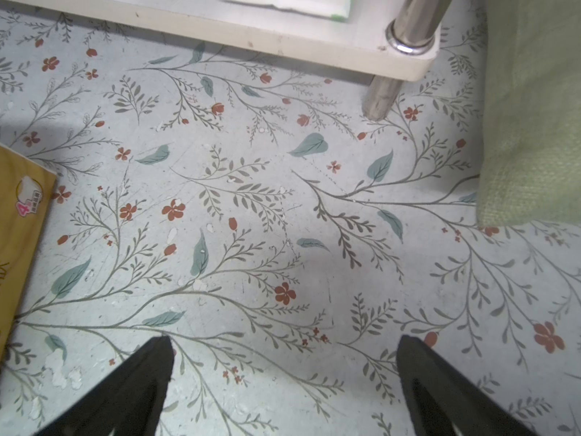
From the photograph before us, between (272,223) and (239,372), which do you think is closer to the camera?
(239,372)

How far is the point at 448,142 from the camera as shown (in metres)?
0.216

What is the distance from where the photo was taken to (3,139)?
0.206m

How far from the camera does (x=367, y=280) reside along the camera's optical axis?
18.1 centimetres

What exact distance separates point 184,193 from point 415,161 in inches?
7.67

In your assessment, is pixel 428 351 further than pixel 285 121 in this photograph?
No

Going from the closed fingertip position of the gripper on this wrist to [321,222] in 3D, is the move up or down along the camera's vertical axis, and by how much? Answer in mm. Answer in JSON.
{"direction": "up", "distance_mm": 46}

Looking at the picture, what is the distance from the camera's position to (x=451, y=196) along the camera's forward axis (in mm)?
201

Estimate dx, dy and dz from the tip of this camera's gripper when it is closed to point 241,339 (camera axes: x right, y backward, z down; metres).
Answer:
(-0.031, -0.071, 0.028)

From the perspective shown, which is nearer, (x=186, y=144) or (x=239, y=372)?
(x=239, y=372)

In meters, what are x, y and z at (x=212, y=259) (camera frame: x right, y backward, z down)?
(-0.058, -0.182, 0.029)

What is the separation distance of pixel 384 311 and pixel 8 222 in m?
0.262

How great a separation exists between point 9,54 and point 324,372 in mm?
398

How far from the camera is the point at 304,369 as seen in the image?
16.3cm

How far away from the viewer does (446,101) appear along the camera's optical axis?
0.749 feet

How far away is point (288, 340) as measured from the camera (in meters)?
0.168

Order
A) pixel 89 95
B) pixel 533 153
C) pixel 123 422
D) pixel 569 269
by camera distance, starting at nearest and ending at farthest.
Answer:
pixel 123 422 < pixel 533 153 < pixel 569 269 < pixel 89 95

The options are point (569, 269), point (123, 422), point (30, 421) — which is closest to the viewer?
point (123, 422)

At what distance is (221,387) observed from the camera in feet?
0.522

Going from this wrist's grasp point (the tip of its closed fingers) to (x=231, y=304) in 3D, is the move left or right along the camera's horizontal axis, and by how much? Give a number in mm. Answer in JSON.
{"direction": "left", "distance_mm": 40}

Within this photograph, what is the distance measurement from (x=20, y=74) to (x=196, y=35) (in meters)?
0.201

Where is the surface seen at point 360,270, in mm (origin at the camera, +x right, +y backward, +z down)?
(51, -183, 36)

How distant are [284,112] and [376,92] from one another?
0.078m

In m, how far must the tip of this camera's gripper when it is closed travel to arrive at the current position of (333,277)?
0.091

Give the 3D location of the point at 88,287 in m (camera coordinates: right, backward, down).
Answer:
(-0.147, -0.174, 0.047)

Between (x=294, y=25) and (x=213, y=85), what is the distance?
0.102 metres

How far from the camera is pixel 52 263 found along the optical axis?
0.178m
